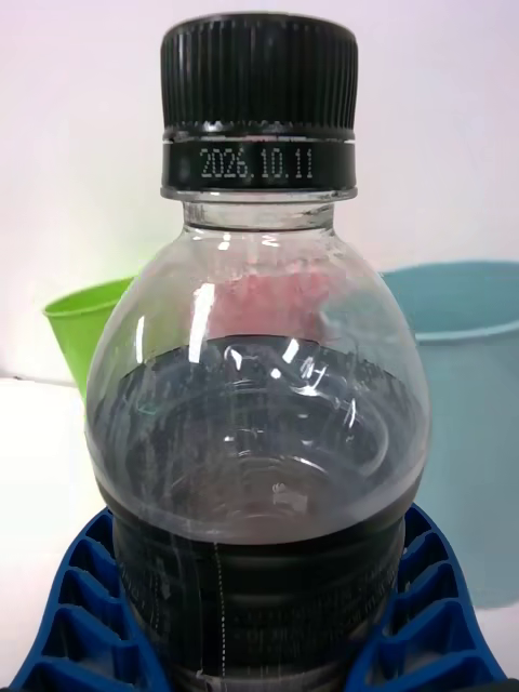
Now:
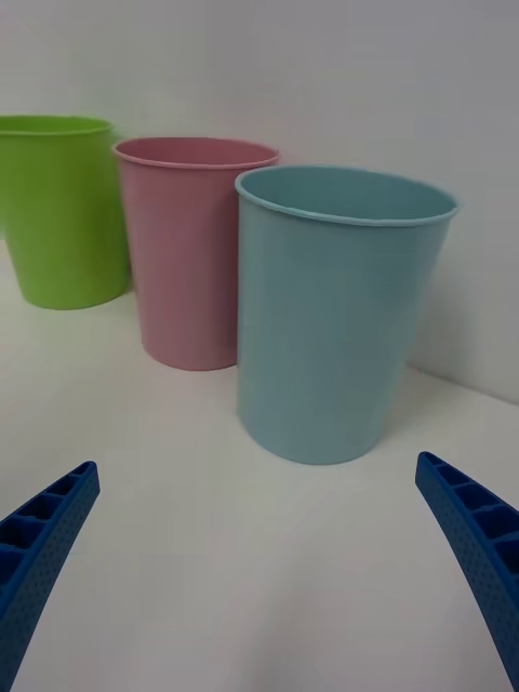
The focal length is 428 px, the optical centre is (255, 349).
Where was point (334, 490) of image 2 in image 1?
out of view
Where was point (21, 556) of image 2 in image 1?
on the gripper
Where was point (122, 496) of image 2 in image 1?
out of view
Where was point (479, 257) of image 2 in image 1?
out of view
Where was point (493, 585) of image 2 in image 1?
on the gripper
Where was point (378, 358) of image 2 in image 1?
out of view
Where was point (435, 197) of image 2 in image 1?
out of view
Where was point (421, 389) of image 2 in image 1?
out of view
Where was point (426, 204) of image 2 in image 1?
out of view
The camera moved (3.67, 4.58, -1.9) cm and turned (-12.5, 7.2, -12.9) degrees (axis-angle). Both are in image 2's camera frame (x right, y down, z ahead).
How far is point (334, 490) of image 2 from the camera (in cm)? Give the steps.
Match in image 1: out of view, so can't triangulate
Estimated depth ≈ 35.8 cm
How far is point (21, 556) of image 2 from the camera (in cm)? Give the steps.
Match in image 1: it moves with the camera, so can't triangulate
Estimated depth ≈ 9.6 cm
